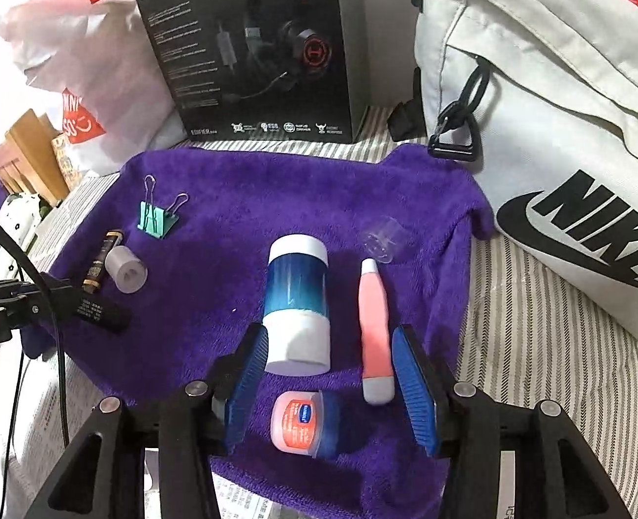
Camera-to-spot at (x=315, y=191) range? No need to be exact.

Somewhere near 23 cm.

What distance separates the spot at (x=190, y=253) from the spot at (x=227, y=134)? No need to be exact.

~16 cm

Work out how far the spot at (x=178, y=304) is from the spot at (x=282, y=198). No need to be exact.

Straight line: 12 cm.

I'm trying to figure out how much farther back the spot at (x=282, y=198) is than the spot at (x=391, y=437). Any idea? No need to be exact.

10 cm behind.

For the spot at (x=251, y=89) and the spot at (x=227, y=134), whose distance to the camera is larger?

The spot at (x=227, y=134) is the more distant one.

